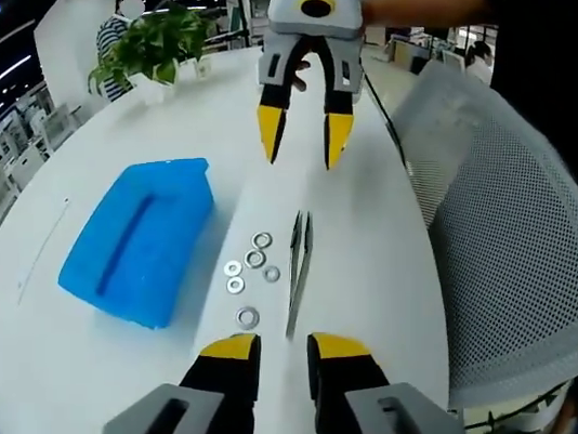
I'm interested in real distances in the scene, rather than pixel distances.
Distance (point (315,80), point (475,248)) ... 57.4 centimetres
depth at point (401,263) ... 18.7 centimetres
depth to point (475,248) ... 17.0 centimetres
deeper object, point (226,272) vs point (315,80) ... point (315,80)
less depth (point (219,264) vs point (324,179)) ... point (219,264)
